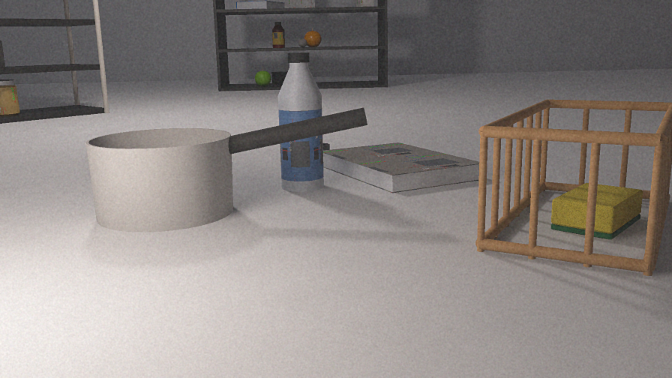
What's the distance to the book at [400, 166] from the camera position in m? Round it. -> About 0.92 m
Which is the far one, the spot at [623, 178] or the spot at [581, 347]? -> The spot at [623, 178]
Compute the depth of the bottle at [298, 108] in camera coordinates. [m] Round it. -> About 0.86 m
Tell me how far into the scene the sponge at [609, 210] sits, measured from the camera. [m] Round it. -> About 0.65 m
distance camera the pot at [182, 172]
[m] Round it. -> About 0.71 m
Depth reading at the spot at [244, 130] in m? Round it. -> About 1.52 m
